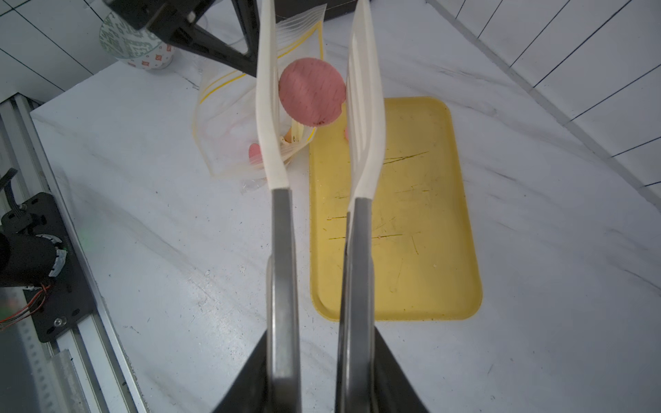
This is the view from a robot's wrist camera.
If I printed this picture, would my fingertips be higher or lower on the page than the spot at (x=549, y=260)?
Lower
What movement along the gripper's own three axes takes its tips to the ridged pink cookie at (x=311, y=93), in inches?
Left by 0.3in, then up by 3.3in, then forward by 3.3in
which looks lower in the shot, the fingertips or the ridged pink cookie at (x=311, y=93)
The fingertips
